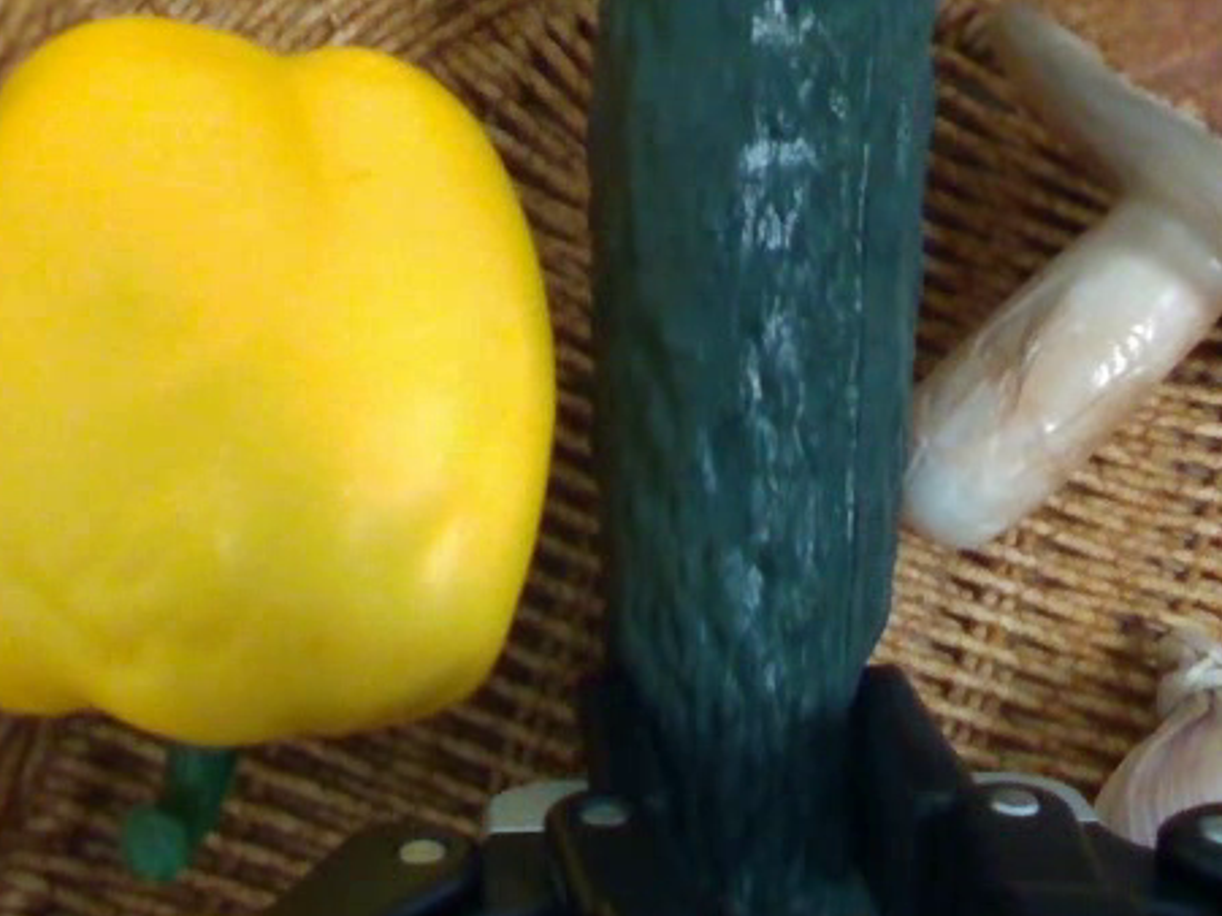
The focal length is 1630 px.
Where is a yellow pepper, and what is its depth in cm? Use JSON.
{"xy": [223, 388], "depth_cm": 16.5}
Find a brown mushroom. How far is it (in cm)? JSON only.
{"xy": [1193, 69], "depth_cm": 19.0}
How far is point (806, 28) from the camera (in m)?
0.163
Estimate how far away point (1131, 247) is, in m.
0.217
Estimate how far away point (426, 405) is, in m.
0.171
